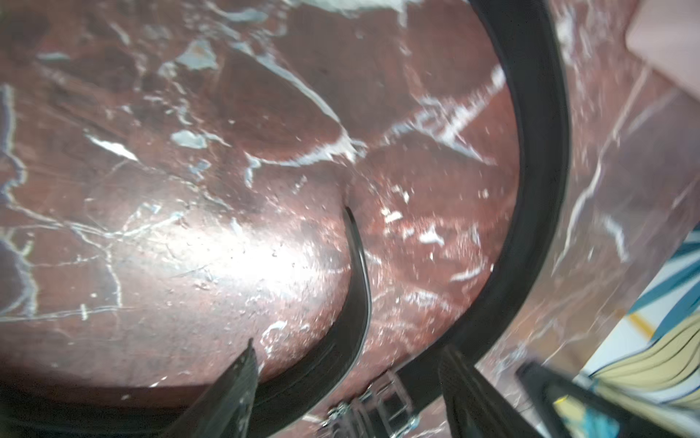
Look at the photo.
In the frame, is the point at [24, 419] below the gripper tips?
yes

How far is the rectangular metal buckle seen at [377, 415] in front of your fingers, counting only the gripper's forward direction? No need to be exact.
~5 cm

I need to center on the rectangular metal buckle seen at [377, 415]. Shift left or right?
right

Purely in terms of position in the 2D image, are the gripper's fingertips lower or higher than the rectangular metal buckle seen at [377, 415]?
higher

